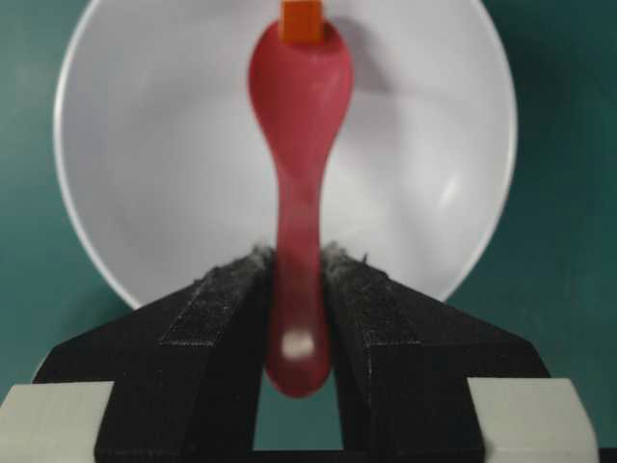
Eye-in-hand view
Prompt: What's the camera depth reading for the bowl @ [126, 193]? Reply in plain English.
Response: The camera is separated from the bowl @ [126, 193] by 23.4cm.

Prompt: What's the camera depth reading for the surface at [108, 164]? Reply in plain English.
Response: The camera is separated from the surface at [108, 164] by 22.7cm.

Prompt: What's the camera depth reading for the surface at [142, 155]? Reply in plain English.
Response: The camera is separated from the surface at [142, 155] by 24.1cm.

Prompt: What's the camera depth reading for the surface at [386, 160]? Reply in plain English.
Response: The camera is separated from the surface at [386, 160] by 25.6cm.

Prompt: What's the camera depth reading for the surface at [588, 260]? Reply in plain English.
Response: The camera is separated from the surface at [588, 260] by 26.5cm.

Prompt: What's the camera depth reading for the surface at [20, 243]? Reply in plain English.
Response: The camera is separated from the surface at [20, 243] by 29.1cm.

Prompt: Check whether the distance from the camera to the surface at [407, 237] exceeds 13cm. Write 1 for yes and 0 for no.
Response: 1

